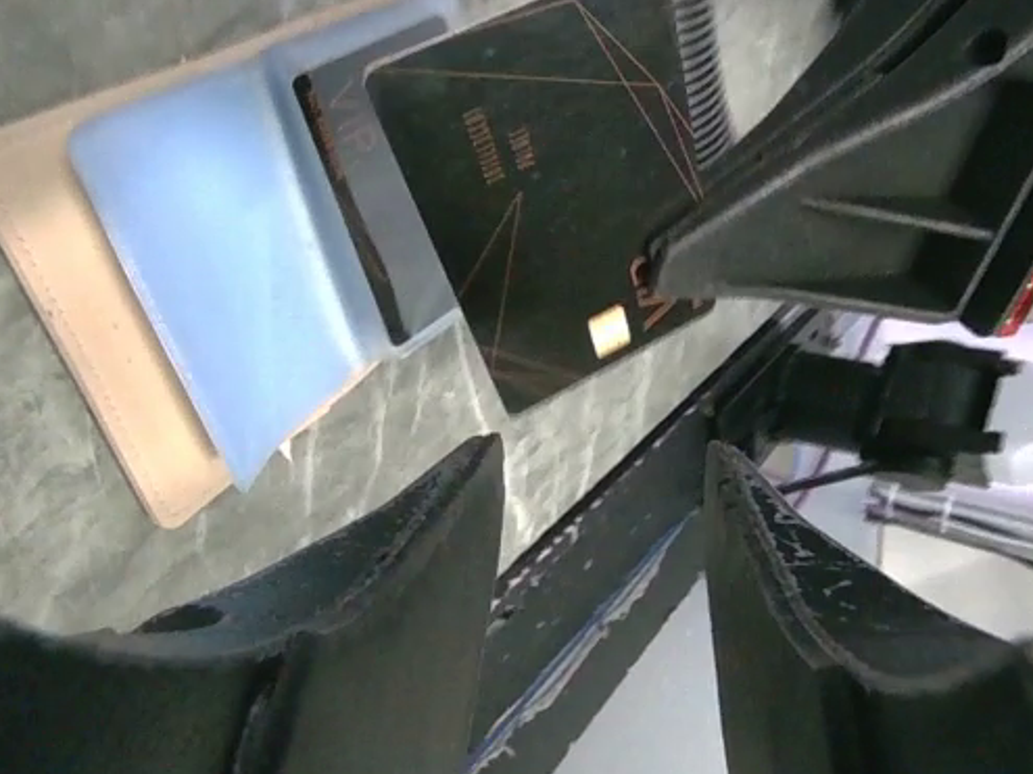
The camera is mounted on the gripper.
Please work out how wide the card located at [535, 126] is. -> 2.1 in.
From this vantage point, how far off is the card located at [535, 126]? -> 6.4 in.
